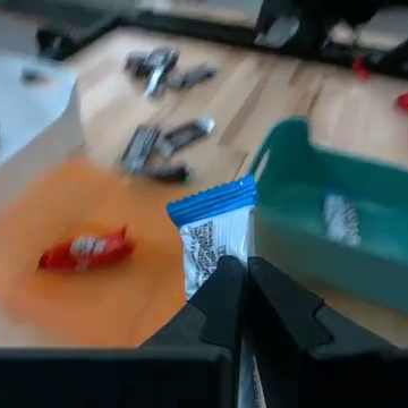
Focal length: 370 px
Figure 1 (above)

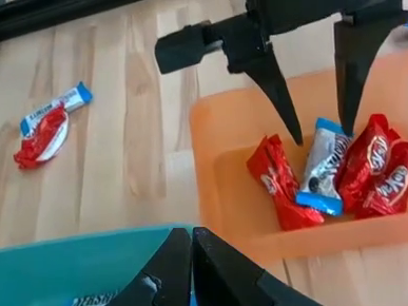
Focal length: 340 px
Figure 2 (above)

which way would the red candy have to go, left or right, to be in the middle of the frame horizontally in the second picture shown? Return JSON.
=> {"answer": "left"}
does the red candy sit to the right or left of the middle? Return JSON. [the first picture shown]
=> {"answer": "left"}
